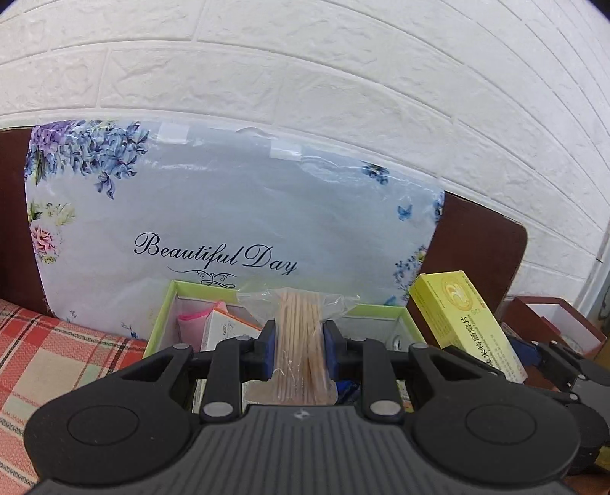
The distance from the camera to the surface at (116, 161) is 9 inches.
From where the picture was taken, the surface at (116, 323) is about 12 inches away.
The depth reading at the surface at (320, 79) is 9 inches.
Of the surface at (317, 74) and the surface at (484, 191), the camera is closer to the surface at (317, 74).
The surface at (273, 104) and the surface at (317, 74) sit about 2 inches from each other.
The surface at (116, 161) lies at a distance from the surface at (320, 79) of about 8 inches.
